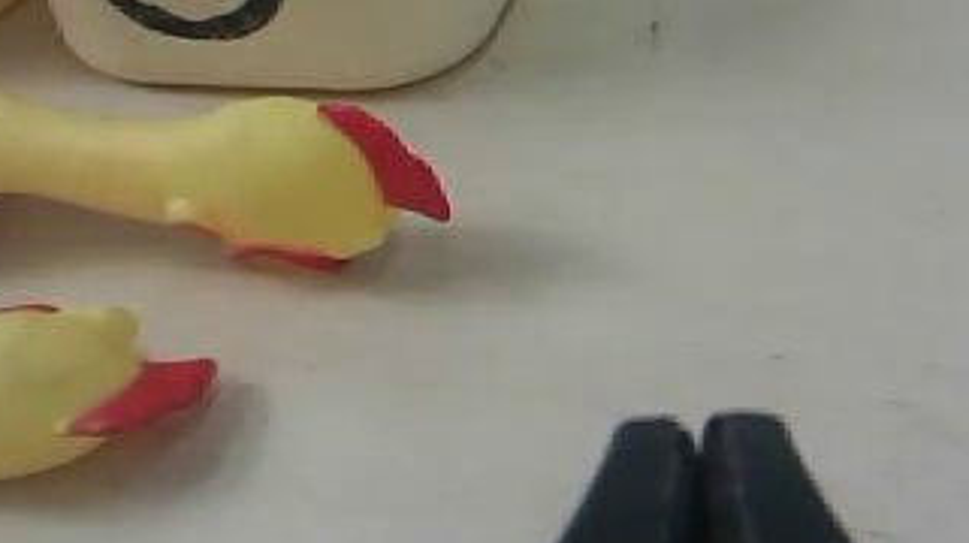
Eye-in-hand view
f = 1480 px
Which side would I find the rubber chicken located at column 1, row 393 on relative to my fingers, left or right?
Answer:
Left
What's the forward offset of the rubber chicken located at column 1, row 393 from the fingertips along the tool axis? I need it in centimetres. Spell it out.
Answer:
Twenty centimetres
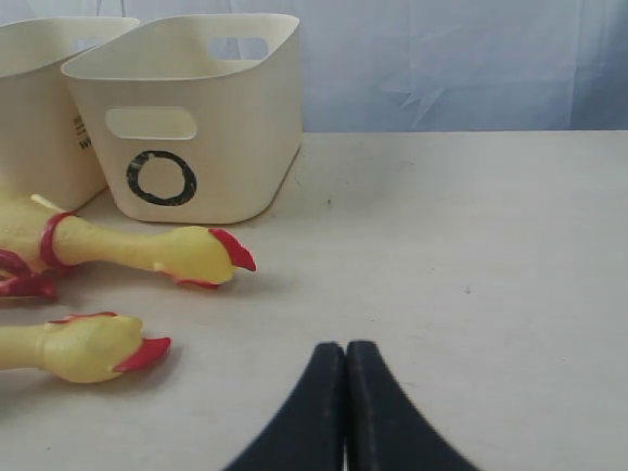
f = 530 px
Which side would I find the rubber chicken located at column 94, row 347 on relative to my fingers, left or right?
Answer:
Left
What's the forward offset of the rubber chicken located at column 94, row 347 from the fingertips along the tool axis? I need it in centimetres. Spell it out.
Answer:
Twenty centimetres
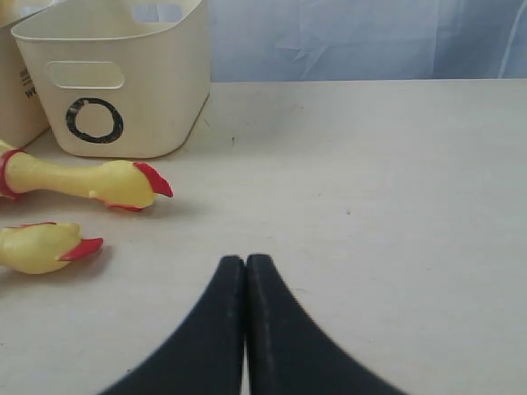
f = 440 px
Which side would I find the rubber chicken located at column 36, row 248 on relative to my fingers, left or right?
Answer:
Left
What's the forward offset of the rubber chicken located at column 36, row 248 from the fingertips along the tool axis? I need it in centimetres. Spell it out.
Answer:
Twenty centimetres
